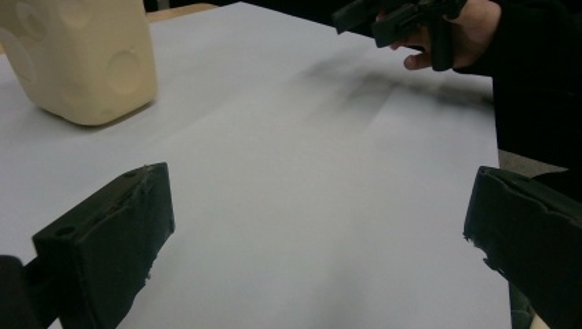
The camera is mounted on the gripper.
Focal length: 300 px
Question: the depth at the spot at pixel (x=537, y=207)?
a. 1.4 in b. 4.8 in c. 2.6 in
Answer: c

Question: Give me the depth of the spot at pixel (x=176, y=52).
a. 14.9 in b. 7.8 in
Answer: a

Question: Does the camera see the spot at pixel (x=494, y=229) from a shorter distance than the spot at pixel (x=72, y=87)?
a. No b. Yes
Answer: b

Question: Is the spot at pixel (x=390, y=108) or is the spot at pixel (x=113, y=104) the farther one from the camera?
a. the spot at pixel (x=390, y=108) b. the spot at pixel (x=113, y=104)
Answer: a

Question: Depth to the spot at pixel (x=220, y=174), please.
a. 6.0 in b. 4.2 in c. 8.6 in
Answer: c

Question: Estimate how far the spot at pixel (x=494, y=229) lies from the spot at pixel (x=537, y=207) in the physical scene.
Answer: 0.5 in

